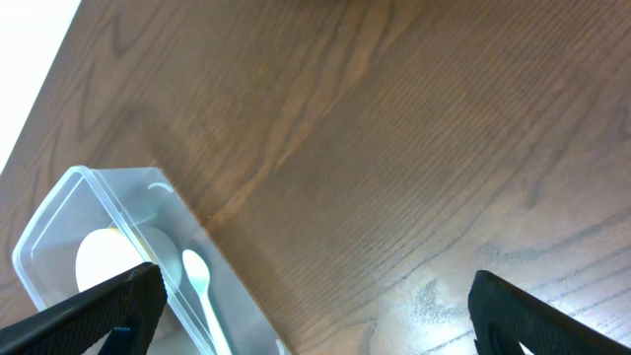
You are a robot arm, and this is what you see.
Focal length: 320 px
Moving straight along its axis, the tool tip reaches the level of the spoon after 24 centimetres.
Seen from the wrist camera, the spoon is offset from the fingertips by 14 centimetres left.
